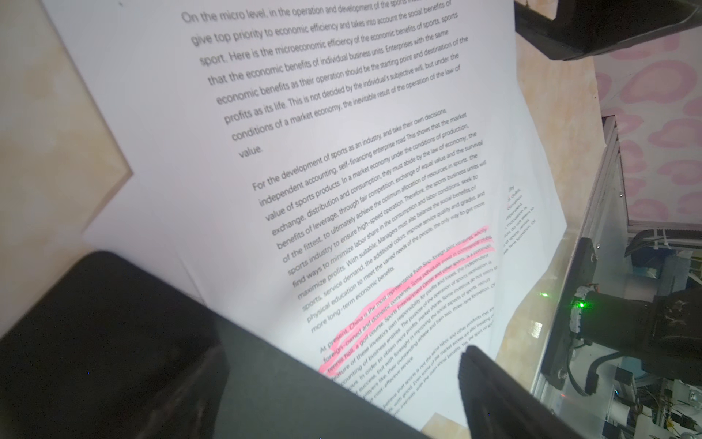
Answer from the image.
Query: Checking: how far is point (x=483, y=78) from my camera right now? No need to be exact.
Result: 186 millimetres
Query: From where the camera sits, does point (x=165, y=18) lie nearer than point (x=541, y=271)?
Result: yes
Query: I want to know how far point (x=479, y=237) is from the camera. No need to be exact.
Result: 200 millimetres
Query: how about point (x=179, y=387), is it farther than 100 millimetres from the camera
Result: no
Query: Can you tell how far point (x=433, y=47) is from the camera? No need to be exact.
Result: 153 millimetres
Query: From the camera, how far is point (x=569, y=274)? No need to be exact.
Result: 341 millimetres
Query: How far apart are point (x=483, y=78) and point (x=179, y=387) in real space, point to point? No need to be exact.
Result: 241 millimetres
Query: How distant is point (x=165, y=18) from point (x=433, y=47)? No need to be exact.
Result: 141 millimetres
